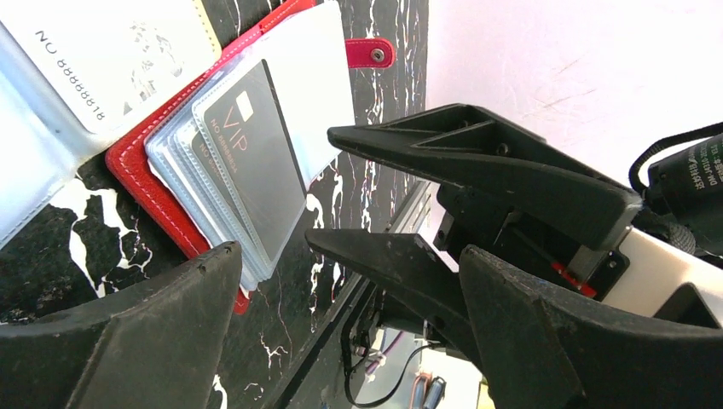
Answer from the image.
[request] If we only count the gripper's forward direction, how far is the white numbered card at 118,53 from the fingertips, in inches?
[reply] 0.9
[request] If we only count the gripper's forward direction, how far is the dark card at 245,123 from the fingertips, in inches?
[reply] 1.9
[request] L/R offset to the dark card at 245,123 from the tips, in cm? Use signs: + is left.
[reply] 4.6
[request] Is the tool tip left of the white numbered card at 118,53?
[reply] No.
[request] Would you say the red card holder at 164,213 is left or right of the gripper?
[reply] left
